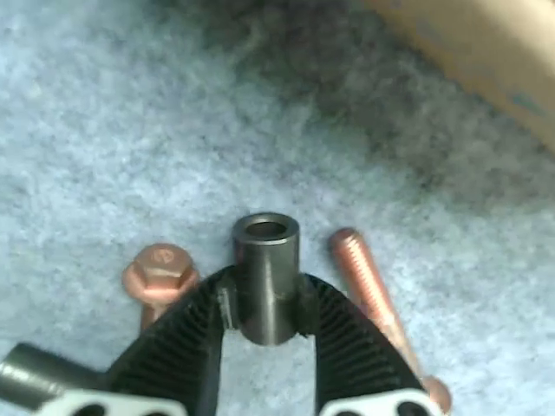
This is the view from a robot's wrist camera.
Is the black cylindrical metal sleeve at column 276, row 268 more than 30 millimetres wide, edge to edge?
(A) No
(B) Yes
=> (A) No
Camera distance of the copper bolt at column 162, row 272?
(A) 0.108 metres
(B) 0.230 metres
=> (A) 0.108 metres
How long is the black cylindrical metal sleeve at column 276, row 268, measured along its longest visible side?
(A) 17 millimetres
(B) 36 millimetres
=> (B) 36 millimetres
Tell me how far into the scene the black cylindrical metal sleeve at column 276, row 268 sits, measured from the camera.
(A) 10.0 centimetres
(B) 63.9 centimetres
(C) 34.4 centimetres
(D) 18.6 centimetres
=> (A) 10.0 centimetres
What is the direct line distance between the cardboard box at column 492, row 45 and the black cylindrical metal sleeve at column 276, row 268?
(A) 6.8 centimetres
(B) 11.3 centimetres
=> (A) 6.8 centimetres
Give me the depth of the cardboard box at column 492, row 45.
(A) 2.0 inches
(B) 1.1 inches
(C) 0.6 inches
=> (A) 2.0 inches
